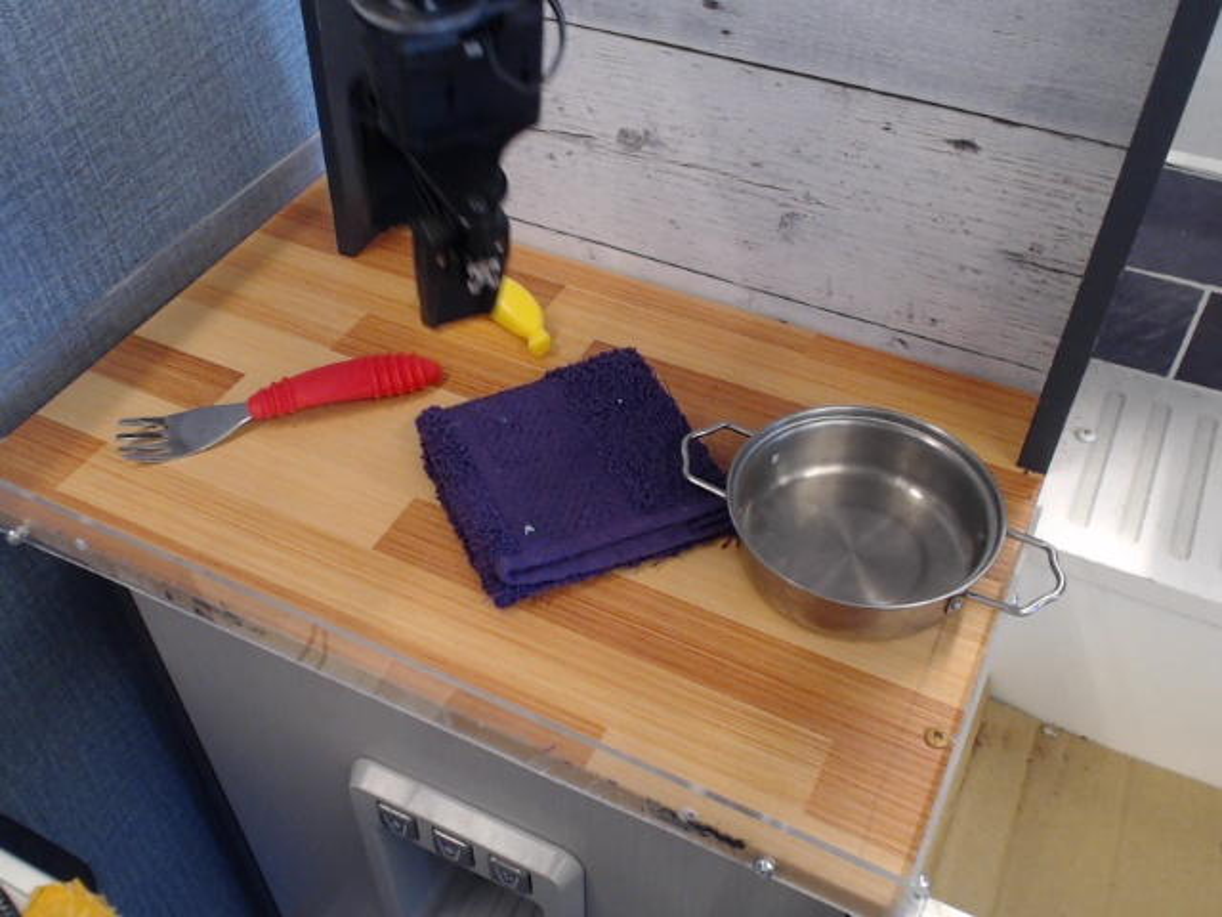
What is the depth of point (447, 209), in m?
0.38
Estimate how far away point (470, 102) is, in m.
0.37
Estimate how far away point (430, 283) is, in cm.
39.0
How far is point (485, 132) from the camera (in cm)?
37.8
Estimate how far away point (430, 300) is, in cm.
40.0
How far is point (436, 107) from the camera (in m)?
0.36
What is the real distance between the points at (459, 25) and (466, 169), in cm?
4.5
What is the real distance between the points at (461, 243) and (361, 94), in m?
0.08
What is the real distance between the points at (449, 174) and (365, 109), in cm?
6.3
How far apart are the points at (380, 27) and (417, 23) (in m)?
0.01
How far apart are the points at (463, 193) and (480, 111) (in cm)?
3.3
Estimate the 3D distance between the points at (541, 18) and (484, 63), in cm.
2.2
